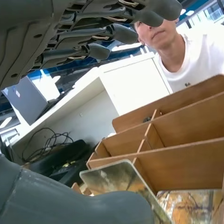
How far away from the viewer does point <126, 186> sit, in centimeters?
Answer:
10.0 cm.
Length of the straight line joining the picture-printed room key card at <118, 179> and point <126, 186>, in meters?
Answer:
0.005 m.
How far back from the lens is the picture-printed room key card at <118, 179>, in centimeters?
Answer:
10.2 cm.
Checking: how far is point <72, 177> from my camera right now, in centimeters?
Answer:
50.1 cm.
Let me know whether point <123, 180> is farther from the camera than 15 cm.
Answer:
No.
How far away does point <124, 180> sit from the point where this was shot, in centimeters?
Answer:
9.9 cm.
